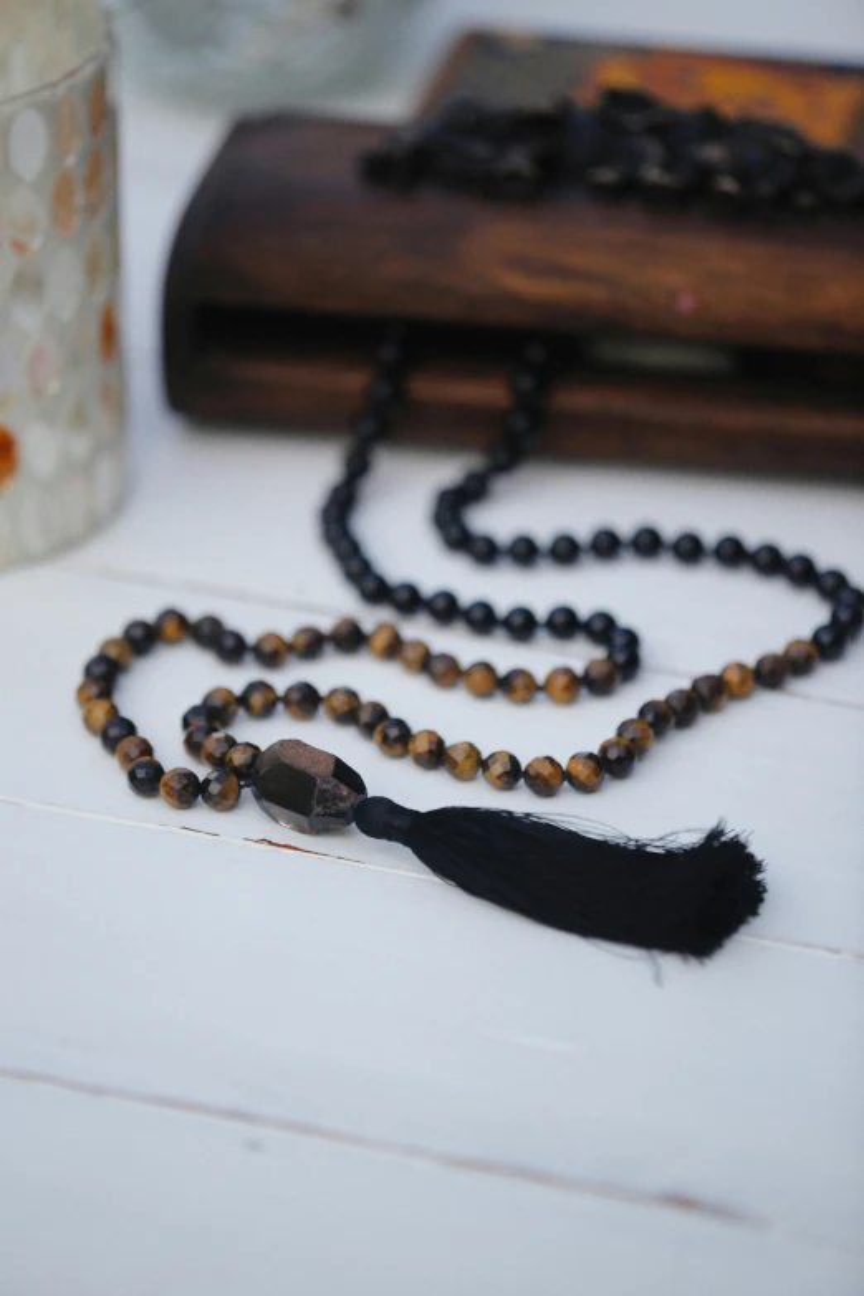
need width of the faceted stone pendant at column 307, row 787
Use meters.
0.016 m
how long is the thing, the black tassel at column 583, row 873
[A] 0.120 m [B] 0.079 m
B
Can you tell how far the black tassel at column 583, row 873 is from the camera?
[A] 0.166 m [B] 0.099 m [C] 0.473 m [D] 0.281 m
C
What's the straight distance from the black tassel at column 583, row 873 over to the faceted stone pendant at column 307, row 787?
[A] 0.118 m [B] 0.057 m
B
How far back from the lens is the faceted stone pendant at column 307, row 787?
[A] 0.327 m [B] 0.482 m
B
